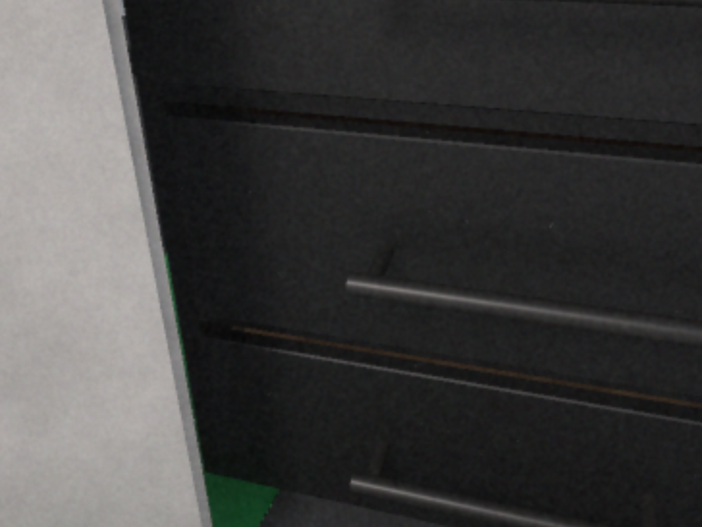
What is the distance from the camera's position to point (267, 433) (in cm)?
49.6

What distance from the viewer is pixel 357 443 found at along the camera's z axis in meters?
0.479

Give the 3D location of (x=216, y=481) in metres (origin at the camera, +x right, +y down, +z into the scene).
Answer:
(-0.090, 0.146, 0.546)

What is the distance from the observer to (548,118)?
0.355 m

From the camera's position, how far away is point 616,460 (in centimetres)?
43.5

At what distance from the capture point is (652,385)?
15.85 inches

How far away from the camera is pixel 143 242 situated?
12.88 inches

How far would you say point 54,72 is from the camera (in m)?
0.280

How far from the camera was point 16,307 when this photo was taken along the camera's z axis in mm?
322

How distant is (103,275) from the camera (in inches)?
12.93

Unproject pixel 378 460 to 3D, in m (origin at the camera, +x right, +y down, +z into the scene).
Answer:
(0.015, 0.109, 0.461)
